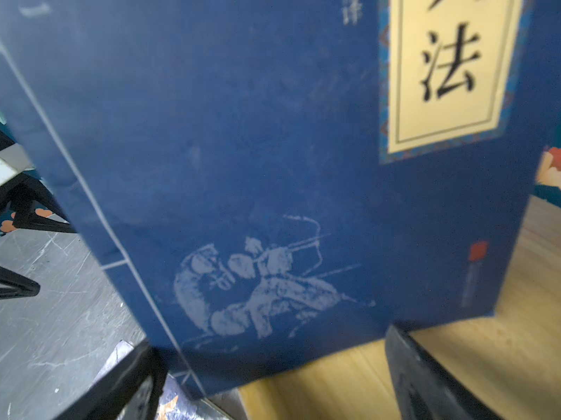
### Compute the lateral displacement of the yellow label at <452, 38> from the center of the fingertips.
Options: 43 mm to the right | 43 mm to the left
43 mm to the right

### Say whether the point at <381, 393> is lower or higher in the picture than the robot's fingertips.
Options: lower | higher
lower

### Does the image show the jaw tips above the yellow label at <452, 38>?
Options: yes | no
no

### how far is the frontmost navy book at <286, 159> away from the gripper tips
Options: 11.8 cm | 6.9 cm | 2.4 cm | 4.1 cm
6.9 cm

